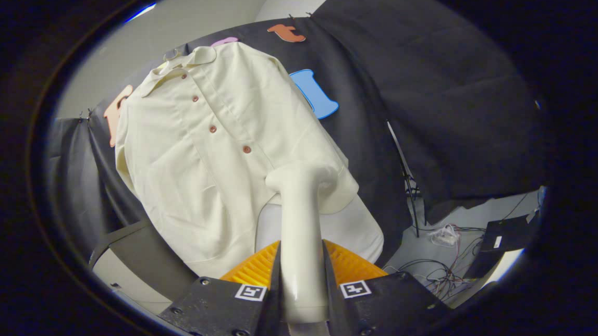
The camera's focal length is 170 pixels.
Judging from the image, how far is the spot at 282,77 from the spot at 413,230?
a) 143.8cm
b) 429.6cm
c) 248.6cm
a)
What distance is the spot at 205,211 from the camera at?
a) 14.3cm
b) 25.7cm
b)
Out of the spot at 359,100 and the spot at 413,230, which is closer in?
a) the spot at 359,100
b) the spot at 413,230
a)
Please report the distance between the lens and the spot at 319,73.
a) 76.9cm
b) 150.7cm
a)
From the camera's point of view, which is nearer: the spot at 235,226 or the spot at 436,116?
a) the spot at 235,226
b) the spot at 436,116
a)
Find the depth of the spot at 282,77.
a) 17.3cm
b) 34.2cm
b)
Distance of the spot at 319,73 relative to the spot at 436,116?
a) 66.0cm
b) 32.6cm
a)
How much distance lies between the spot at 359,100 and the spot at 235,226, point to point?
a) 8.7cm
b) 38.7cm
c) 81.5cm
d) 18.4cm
c)
